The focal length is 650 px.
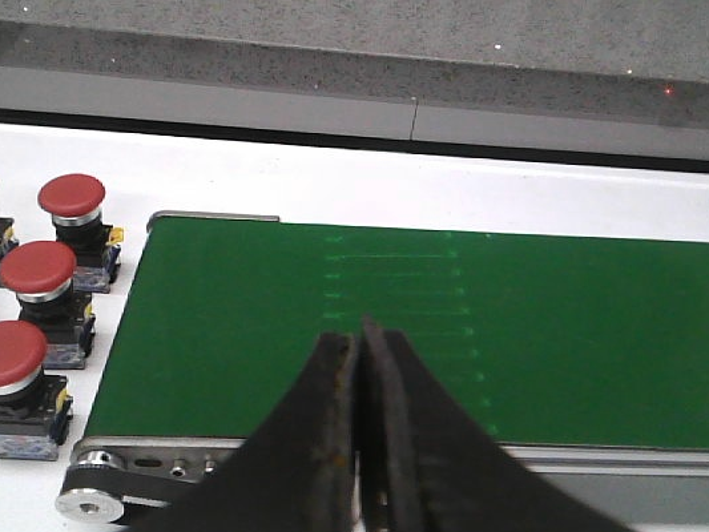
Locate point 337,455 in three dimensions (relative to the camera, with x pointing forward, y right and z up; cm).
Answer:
(7.4, -0.2, -2.1)

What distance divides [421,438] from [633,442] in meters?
0.28

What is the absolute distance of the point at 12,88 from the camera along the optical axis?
555 mm

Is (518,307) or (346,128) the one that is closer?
(518,307)

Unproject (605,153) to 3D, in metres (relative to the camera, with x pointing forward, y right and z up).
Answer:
(0.603, 0.234, 0.105)

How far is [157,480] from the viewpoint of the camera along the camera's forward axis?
28.8 centimetres

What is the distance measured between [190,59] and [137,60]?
4.4 centimetres

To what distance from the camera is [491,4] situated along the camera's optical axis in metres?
0.62

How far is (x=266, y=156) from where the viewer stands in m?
0.57

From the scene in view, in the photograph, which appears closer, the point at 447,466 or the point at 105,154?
the point at 447,466

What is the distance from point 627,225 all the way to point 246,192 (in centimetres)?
31.8

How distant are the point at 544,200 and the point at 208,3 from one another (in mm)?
339

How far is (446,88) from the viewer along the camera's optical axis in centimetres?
54.6

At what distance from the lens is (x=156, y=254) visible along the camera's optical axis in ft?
1.25

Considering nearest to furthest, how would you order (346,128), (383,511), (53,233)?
(383,511) < (53,233) < (346,128)

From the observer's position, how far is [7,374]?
0.31m

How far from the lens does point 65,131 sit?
57.0 centimetres

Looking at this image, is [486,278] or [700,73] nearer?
[486,278]

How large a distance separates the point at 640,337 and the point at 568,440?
0.09 m

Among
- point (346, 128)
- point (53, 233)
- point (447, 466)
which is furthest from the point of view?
point (346, 128)

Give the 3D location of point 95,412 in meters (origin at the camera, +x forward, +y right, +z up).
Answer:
(0.303, -0.117, -0.066)

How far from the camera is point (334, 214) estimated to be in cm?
52.3

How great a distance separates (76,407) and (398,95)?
34.6cm
